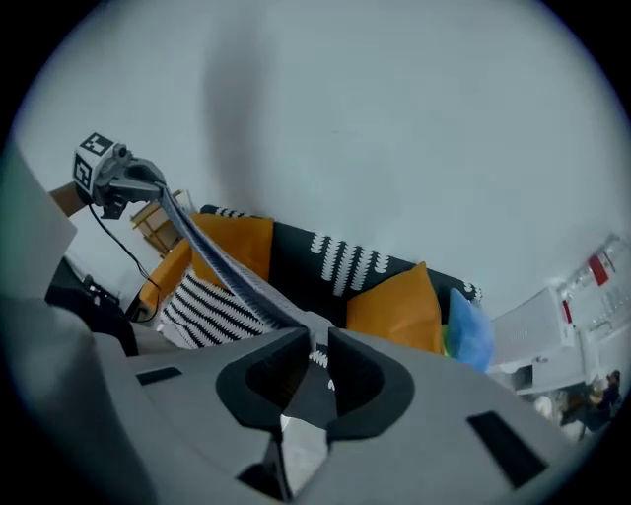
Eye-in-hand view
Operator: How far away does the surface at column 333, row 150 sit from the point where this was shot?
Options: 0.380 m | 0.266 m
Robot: 0.380 m
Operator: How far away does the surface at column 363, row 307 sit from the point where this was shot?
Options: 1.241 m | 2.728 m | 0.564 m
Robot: 0.564 m
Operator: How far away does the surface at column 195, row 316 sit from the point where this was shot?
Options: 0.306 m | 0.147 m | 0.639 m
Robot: 0.639 m
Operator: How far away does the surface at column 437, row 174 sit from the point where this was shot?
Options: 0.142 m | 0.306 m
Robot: 0.306 m
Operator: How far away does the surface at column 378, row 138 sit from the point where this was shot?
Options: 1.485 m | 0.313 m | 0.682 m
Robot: 0.313 m
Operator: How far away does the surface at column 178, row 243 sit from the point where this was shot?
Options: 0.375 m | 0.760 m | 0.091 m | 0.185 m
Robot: 0.760 m
